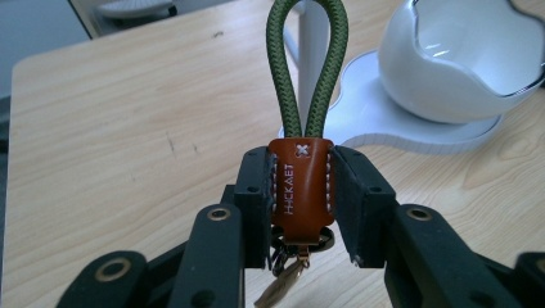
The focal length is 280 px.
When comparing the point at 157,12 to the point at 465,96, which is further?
the point at 157,12

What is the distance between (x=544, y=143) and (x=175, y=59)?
43.1 cm

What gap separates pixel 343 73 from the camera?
1.084 ft

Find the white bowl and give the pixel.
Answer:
(462, 58)

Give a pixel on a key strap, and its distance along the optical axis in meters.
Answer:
(301, 189), 0.098 meters

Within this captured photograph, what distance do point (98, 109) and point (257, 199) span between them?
32.5 cm

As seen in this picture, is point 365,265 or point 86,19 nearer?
point 365,265

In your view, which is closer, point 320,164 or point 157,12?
point 320,164

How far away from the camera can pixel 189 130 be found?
0.297 meters

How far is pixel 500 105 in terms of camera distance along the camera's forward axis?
0.708 feet

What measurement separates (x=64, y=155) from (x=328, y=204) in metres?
0.292

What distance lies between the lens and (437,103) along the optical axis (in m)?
0.231

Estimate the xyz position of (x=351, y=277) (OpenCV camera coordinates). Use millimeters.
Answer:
(56, 88, 198)

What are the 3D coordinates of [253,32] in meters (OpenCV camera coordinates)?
(-0.029, -0.185, 0.423)

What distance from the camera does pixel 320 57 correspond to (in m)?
0.192

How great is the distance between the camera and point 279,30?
0.363 feet

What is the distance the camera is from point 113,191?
0.249 meters

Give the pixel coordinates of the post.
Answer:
[315,39]

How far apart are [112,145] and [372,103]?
27.4 centimetres

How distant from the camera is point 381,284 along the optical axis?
195 millimetres
